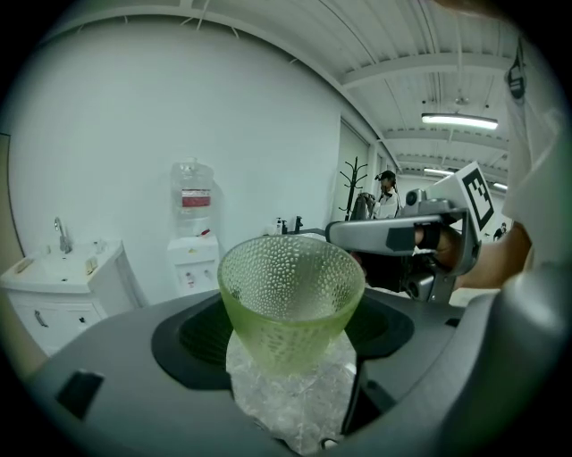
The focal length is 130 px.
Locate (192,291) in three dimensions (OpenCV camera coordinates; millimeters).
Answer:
(-624, 426, 737)

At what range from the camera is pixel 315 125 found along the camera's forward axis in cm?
136.9

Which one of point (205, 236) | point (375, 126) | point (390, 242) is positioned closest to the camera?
point (390, 242)

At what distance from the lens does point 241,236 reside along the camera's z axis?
45.38 inches

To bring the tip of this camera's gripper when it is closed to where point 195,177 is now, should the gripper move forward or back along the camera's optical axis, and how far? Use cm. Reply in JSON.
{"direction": "forward", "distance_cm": 53.4}

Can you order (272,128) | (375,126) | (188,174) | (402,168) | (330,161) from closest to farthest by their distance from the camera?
1. (188,174)
2. (272,128)
3. (330,161)
4. (375,126)
5. (402,168)

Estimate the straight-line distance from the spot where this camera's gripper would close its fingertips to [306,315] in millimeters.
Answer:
26

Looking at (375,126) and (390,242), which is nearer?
(390,242)

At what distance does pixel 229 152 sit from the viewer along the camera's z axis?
3.023 feet

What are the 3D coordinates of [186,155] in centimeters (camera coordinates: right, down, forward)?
(-70.0, -50.0, 74.5)

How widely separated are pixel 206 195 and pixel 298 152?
3.416ft

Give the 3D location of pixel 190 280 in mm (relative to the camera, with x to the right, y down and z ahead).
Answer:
(-606, 338, 713)

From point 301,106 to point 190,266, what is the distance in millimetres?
1796

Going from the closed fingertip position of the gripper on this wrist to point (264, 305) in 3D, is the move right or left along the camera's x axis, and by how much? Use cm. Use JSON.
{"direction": "left", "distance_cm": 2.7}

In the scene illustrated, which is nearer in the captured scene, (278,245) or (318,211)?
(278,245)

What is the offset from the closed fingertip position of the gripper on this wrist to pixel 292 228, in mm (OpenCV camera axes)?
(56, -35, 1394)

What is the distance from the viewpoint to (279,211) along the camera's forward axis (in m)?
1.34

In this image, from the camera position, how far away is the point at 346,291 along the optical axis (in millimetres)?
83

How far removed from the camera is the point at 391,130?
7.202 ft

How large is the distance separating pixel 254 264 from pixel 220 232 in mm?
1064

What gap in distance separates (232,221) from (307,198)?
87.7cm

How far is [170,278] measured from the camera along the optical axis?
2.728ft

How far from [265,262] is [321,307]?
0.06 metres

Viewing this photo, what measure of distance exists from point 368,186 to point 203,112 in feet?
10.87

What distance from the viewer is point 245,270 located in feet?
0.31

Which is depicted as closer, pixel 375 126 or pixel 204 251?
pixel 204 251

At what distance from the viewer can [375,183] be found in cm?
276.2
